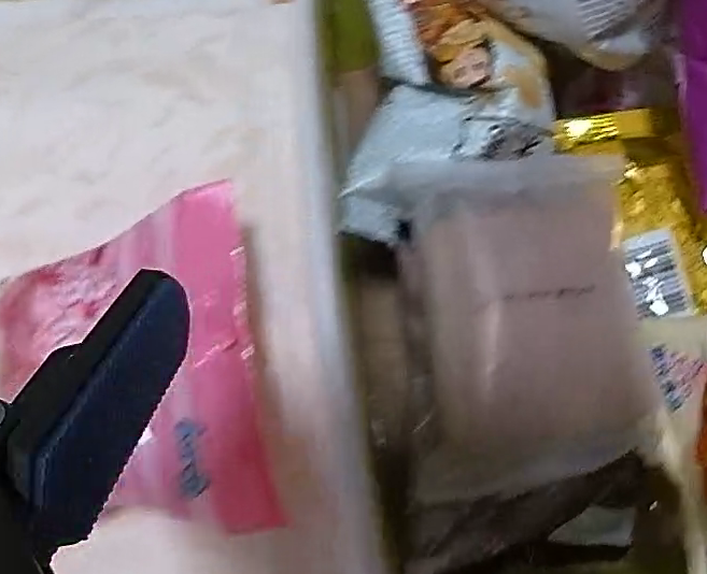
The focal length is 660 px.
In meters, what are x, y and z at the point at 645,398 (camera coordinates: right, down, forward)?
(0.084, 0.037, 0.184)

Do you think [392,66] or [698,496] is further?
[392,66]

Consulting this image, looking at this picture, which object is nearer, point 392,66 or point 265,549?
point 392,66

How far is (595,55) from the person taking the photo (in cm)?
21.4

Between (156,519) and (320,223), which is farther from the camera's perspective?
(156,519)

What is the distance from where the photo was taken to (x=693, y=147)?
19.2 cm

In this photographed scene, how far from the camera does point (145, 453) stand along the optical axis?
0.20 metres

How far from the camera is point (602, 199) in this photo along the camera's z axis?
196 millimetres

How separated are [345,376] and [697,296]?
0.13 metres

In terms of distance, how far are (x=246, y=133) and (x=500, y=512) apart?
0.630 feet

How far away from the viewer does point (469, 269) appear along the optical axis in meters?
0.19

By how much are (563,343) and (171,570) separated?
17.6cm

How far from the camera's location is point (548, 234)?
0.616 ft

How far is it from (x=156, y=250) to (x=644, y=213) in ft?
0.55

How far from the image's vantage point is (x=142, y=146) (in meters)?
0.28

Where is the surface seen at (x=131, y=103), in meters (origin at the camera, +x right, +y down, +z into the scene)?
(-0.105, -0.079, 0.289)

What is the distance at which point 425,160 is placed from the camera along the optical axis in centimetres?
20.0
